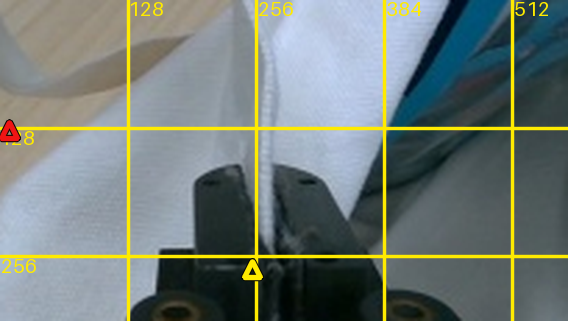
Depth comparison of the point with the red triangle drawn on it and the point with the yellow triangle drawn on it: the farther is the point with the red triangle drawn on it.
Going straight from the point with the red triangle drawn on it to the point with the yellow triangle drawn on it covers 19 cm.
